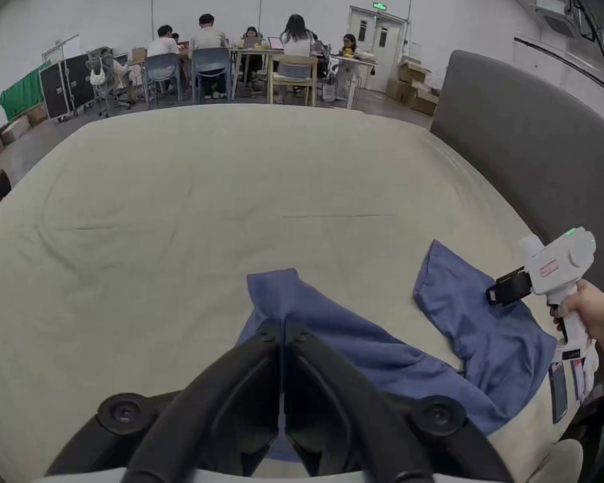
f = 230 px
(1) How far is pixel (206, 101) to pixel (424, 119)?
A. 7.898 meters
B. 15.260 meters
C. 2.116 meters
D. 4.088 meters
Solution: D. 4.088 meters
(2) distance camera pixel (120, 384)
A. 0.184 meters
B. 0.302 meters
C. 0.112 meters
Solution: A. 0.184 meters
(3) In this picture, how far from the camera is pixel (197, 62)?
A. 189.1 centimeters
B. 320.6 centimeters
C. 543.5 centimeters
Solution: A. 189.1 centimeters
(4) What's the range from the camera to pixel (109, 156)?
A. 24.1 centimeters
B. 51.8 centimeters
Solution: B. 51.8 centimeters
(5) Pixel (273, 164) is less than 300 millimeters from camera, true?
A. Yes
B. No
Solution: B. No
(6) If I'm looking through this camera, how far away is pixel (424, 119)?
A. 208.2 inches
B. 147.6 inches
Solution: B. 147.6 inches
